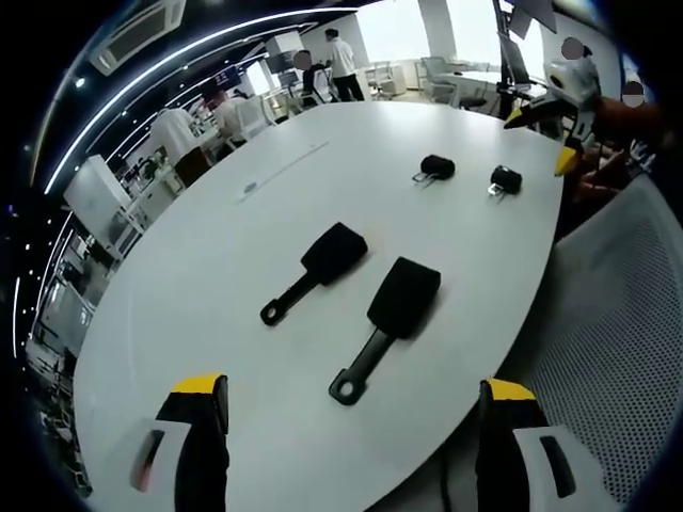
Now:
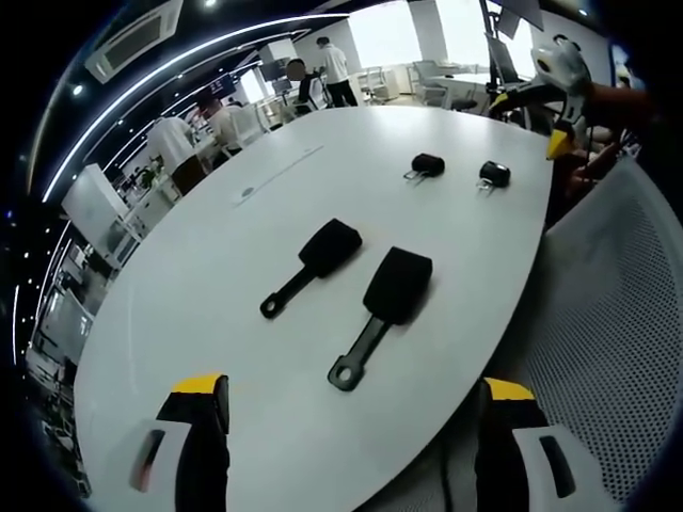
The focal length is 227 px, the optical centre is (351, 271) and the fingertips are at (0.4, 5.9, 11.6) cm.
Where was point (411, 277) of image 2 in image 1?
[417, 290]
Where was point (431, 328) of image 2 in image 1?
[437, 342]
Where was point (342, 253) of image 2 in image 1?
[346, 260]
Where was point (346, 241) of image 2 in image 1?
[351, 248]
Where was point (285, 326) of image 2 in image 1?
[286, 335]
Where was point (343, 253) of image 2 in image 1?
[347, 260]
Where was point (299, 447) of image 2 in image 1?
[299, 456]
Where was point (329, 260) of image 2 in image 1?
[332, 267]
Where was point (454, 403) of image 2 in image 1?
[455, 418]
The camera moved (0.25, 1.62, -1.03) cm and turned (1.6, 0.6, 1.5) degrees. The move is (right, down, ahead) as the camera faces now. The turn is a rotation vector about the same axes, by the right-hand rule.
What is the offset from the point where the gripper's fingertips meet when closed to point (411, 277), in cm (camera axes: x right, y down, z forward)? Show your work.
Match in image 1: (417, 290)
Lens distortion: small
Without the rotation = (417, 290) rotated by (-1.6, -0.6, -1.5) degrees = (415, 295)
Shift in y = 295 − 277 = 18 px
Pixels from centre = 295 − 271 = 24 px
Depth = (focal length × move down − pixels from centre × move ahead) ÷ shift = (227 × 1.62 − 24 × (-1.03)) ÷ 18 = (367.74 − (-24.72)) ÷ 18 = 392.46 ÷ 18 = 21.8 cm
Right of the camera = (x − centre x) × depth ÷ focal length = (411 − 351) × 21.8 ÷ 227 = 5.8 cm
Down from the camera = (y − centre y) × depth ÷ focal length = (277 − 271) × 21.8 ÷ 227 = 0.6 cm
Offset = (right, down, depth) − fingertips = (5.8, 0.6, 21.8) − (0.4, 5.9, 11.6) = (5.4, -5.3, 10.2) cm
Between the fingers? no
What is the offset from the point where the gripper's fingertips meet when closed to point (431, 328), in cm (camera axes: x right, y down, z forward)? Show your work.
Match in image 1: (437, 342)
Lens distortion: too large to triangulate
Estimated depth ≈ 20.8 cm
Right of the camera ≈ 7.8 cm
Down from the camera ≈ 5.6 cm
Offset = (right, down, depth) − fingertips = (7.8, 5.6, 20.8) − (0.4, 5.9, 11.6) = (7.4, -0.3, 9.2) cm
Between the fingers? no
